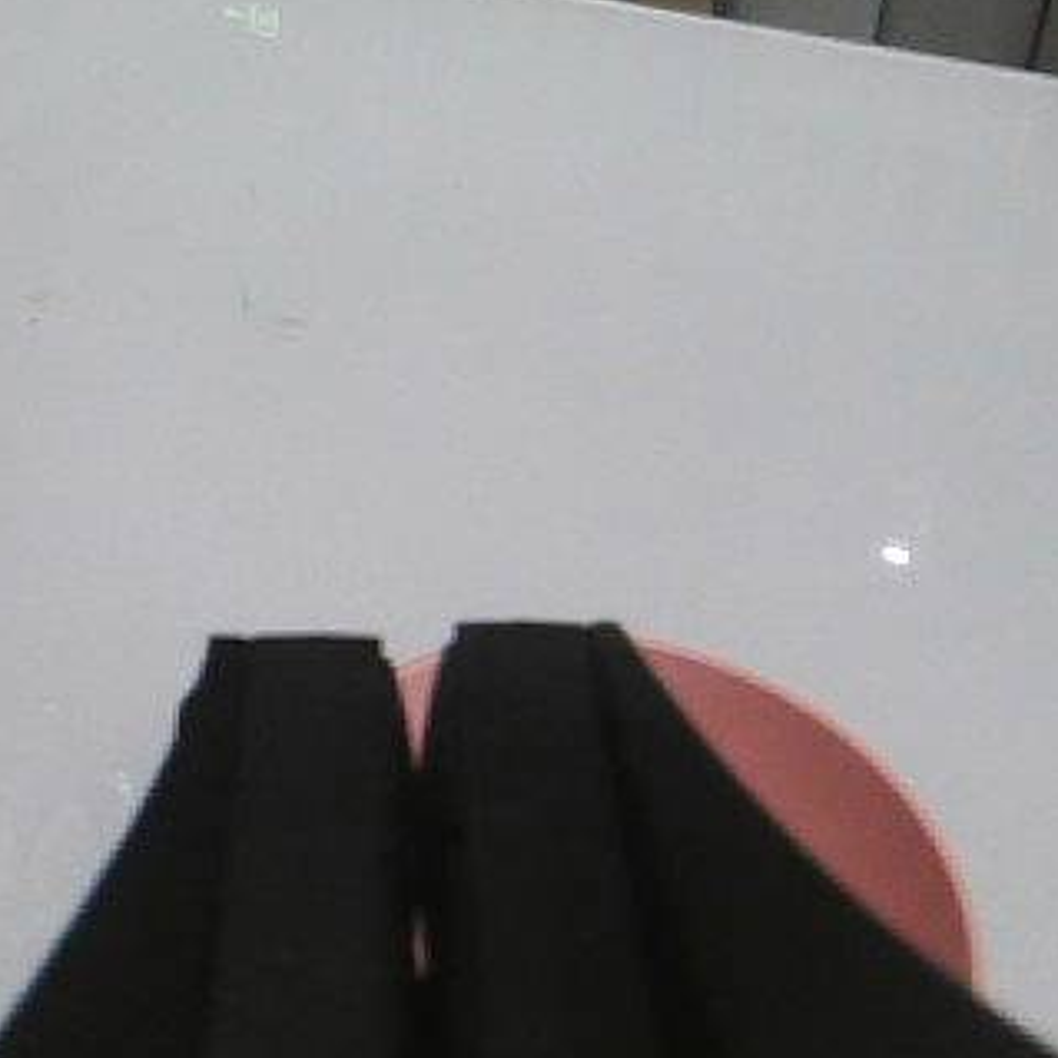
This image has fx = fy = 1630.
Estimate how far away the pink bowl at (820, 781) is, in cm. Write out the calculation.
Real size ≈ 7.8 cm
Edge pixels: (699, 655), (972, 939)
Apparent size = sqrt((972 - 699)^2 + (939 - 655)^2) = 394 px
Depth = focal length * real size / apparent size = 1630 * 7.8 / 394 = 32.3 cm
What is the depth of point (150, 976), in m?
0.074
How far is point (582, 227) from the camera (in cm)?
67.0
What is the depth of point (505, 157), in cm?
72.5
